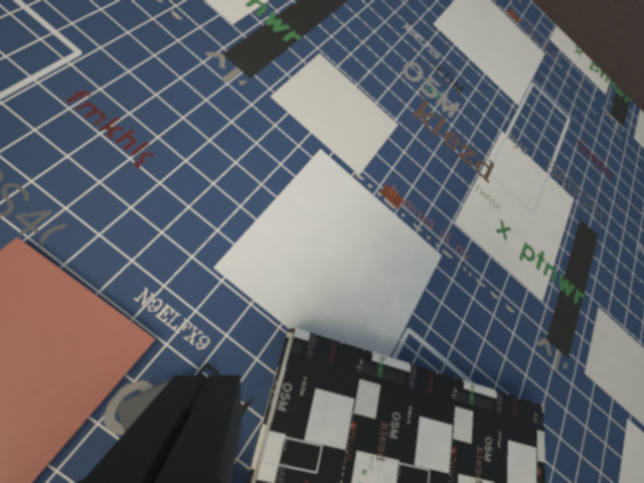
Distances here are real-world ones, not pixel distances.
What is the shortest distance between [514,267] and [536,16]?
1.096 ft

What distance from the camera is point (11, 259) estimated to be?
0.139 metres

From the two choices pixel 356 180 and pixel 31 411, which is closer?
pixel 31 411

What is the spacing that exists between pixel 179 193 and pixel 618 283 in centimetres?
37.6

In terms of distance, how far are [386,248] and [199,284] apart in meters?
0.122

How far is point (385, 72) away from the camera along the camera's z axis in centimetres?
27.4

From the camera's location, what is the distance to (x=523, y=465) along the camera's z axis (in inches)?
7.82

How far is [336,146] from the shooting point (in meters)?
0.232

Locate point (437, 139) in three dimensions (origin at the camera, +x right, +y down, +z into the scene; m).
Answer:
(0.094, -0.084, 0.274)

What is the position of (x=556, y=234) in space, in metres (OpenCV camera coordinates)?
(0.204, -0.006, 0.297)

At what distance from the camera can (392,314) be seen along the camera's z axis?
21.1 centimetres

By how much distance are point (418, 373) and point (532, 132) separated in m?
0.274

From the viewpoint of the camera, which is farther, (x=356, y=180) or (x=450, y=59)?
(x=450, y=59)

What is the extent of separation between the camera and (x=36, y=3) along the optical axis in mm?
178

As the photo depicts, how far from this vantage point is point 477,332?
0.764 ft

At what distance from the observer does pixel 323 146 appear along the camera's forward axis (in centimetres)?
22.8

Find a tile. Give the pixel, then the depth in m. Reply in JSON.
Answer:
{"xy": [2, 369], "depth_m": 0.127}
